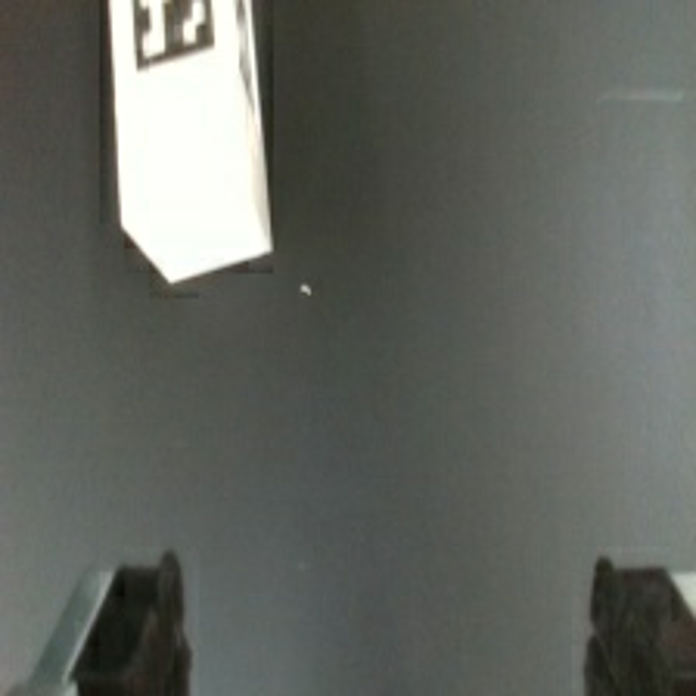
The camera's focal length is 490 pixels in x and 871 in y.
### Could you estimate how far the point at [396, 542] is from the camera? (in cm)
The depth is 13.9 centimetres.

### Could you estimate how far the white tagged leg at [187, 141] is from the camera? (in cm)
The depth is 11.7 centimetres.

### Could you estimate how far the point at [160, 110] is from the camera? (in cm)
The depth is 11.8 centimetres.

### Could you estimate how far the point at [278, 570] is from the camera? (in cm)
The depth is 13.9 centimetres.

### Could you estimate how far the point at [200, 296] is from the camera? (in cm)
The depth is 14.5 centimetres.

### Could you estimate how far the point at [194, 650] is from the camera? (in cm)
The depth is 13.7 centimetres.

